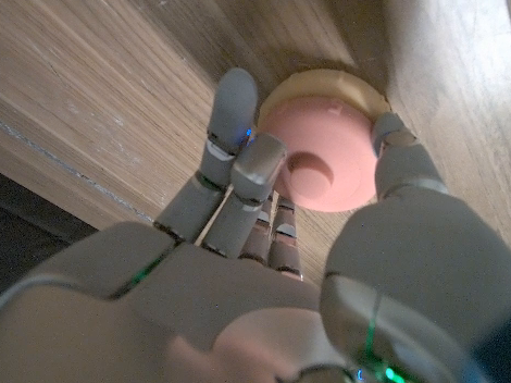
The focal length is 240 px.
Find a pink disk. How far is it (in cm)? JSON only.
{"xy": [322, 128], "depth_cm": 12.2}
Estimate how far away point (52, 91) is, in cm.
23.8
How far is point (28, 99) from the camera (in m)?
0.262
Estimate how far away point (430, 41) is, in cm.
11.6
